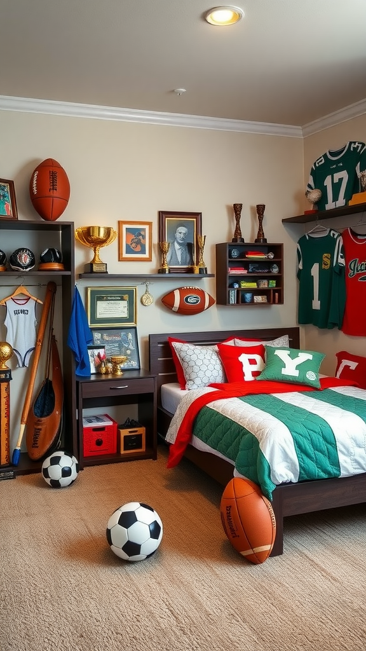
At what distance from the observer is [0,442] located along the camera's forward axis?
383 cm

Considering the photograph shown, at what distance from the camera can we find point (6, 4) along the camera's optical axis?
2.70 meters

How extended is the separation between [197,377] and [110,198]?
157 centimetres

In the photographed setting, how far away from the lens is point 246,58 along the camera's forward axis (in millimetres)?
3400

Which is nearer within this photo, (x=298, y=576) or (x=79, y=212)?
(x=298, y=576)

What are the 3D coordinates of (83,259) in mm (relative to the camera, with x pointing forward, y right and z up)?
(4352, -774, 517)

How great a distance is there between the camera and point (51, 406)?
4203mm

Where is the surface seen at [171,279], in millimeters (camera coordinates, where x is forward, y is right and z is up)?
(4621, -97, 381)

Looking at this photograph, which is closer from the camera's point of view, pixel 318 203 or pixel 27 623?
pixel 27 623

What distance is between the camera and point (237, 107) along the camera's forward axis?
4.34 m

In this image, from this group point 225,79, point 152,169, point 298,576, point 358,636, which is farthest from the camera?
point 152,169

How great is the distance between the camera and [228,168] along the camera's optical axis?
15.7 feet

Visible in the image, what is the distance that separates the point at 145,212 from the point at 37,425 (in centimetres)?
186

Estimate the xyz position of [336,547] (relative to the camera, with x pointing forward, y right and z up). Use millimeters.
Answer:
(2830, 777, -1125)

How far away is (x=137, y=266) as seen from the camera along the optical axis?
4.52 meters

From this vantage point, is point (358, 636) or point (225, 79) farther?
point (225, 79)

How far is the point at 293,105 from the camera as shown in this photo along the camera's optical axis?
4312mm

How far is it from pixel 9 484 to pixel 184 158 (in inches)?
112

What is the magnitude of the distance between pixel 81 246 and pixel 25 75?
49.6 inches

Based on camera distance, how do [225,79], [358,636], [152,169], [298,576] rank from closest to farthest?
[358,636] → [298,576] → [225,79] → [152,169]

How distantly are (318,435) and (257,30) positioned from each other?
220 centimetres

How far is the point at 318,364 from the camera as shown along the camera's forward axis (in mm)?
4082

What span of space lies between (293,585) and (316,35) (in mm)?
2860
